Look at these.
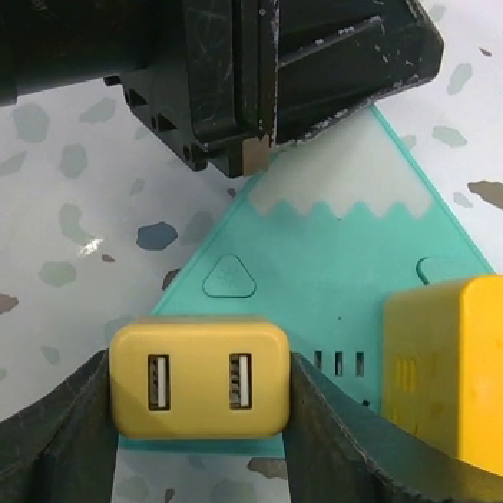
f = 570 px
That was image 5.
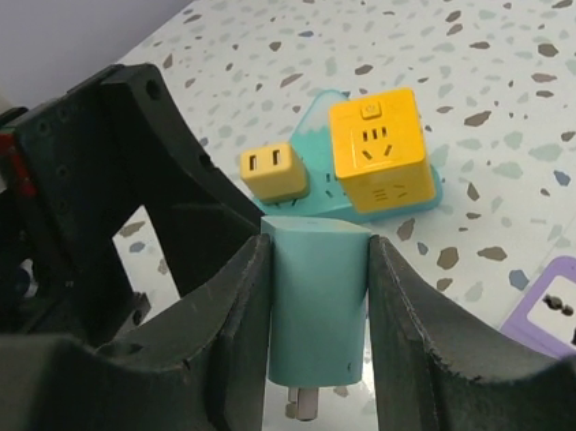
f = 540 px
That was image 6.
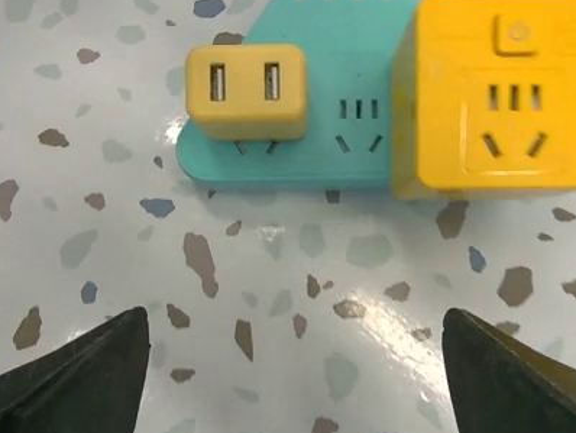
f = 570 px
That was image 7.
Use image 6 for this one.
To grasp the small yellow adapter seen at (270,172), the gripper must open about 1.8 inches.
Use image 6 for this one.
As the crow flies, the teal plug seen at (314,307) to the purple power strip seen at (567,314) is 8.7 inches.
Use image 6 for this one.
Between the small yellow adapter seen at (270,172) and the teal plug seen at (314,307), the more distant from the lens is the small yellow adapter.
